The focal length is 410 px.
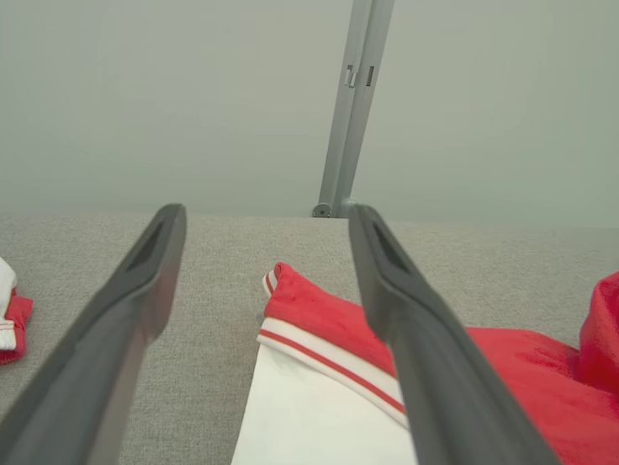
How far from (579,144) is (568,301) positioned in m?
0.60

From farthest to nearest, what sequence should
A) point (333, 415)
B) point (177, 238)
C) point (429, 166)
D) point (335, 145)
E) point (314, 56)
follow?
point (429, 166)
point (335, 145)
point (314, 56)
point (333, 415)
point (177, 238)

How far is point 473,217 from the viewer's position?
3.024 ft

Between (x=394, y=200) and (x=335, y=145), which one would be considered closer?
(x=335, y=145)

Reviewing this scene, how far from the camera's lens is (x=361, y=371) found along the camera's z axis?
0.804 ft

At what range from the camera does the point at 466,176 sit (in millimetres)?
863

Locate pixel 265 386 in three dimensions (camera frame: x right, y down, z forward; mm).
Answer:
(-25, 86, 238)

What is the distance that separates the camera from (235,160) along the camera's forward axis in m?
0.73

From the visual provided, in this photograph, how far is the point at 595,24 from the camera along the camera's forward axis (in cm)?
74.9

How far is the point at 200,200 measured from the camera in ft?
2.48

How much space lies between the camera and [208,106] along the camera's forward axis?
0.67 meters

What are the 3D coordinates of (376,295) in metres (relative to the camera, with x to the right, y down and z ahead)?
(0.014, 0.013, 0.089)

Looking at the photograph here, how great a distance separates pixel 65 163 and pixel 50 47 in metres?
0.20

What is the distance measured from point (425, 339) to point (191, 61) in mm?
656

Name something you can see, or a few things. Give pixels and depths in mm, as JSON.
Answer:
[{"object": "garment", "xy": [558, 403], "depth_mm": 248}]

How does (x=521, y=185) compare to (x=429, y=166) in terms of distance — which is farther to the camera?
(x=521, y=185)

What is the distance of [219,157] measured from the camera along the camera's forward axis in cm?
71.8

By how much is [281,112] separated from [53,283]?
48.8 cm
